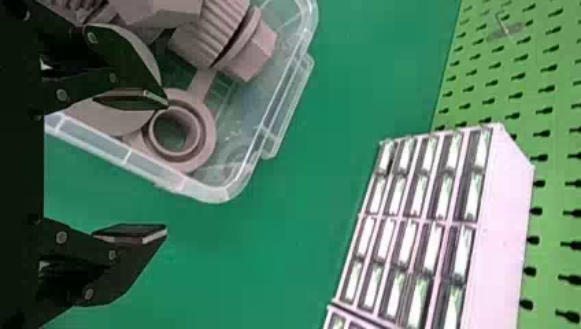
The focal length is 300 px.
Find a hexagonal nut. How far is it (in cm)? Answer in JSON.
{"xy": [163, 14], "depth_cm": 27.0}
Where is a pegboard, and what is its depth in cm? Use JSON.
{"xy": [511, 80], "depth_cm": 62.3}
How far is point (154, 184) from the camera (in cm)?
36.9
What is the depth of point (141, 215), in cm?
36.0
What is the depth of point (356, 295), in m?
0.485
